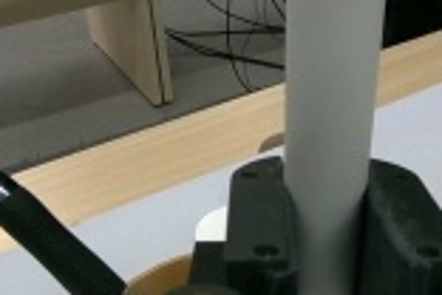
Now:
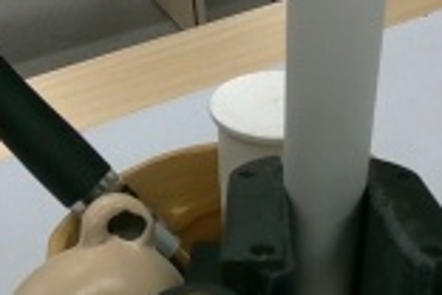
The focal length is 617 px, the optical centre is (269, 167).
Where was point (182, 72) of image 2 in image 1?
[161, 164]
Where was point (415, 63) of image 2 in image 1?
hidden
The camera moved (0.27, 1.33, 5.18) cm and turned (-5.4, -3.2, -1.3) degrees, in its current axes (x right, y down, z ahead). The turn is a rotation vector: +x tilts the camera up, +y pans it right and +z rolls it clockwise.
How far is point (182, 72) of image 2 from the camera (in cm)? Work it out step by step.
In image 1: (161, 164)
Lens distortion: small
Without the rotation = (161, 164) rotated by (5.4, 3.2, 1.3) degrees = (197, 104)
Parallax in y = 104 - 72 = 32 px
Pixels from centre = 104 - 167 = -63 px
Depth = (focal length × move down - pixels from centre × move ahead) / parallax = (617 × 1.33 - (-63) × 5.18) / 32 = (820.61 - (-326.34)) / 32 = 1146.95 / 32 = 35.8 cm
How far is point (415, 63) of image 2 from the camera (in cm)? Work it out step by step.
In image 1: hidden, so can't triangulate
Estimated depth ≈ 31.3 cm
